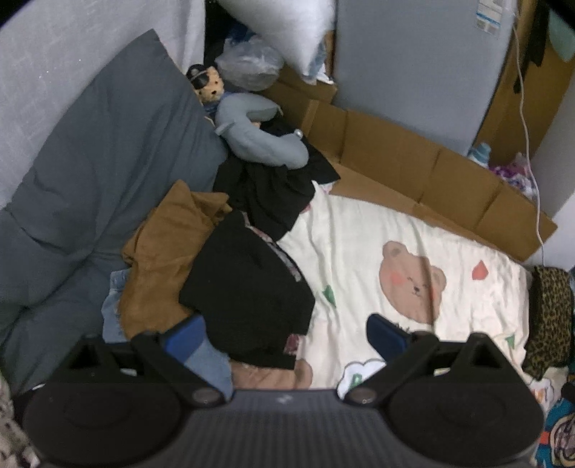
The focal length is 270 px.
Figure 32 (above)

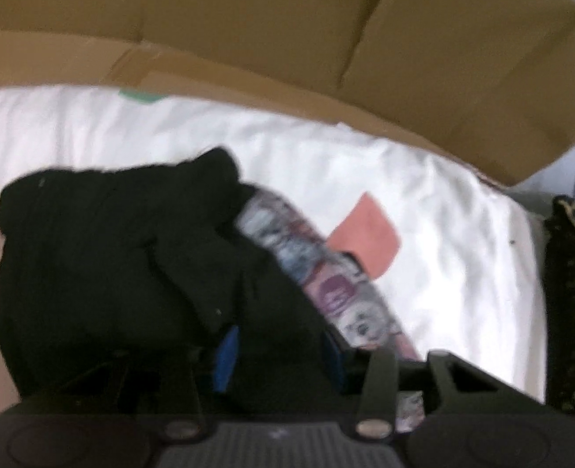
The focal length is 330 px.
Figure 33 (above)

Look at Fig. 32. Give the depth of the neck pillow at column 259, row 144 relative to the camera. Approx. 60.8 centimeters.
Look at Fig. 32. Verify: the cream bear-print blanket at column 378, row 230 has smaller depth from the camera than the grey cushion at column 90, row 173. No.
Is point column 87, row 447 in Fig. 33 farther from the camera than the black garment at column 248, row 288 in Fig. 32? No.
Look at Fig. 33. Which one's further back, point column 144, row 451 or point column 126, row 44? Point column 126, row 44.
